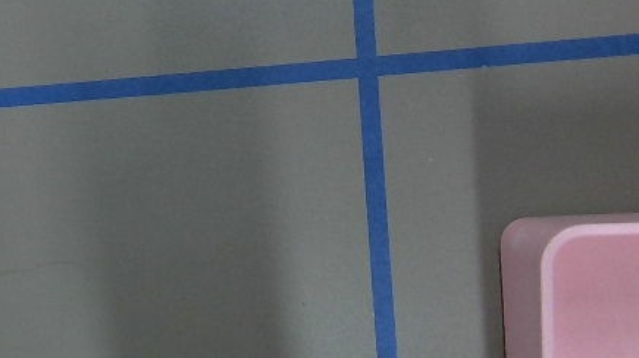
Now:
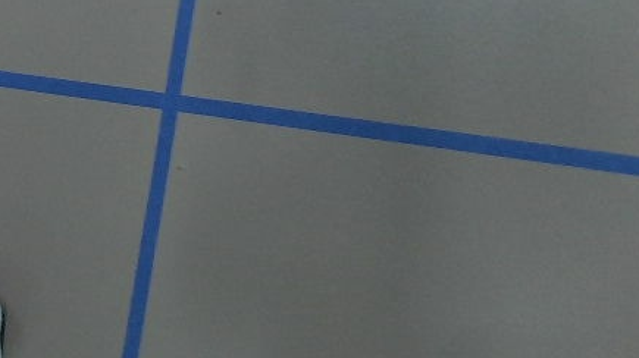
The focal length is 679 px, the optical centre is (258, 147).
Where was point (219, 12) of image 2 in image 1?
out of view
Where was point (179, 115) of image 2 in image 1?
out of view
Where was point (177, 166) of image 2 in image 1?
out of view
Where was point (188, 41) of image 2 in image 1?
out of view
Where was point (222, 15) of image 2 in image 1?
out of view
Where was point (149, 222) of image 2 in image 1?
out of view
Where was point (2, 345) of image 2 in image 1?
out of view
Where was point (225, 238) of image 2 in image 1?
out of view
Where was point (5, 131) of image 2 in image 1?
out of view
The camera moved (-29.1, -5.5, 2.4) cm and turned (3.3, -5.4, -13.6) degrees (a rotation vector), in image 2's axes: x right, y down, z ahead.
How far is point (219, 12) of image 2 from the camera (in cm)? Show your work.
Match in image 1: out of view, so can't triangulate
Estimated depth ≈ 40.1 cm
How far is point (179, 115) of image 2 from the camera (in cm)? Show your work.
Match in image 1: out of view, so can't triangulate
Estimated depth ≈ 40.0 cm
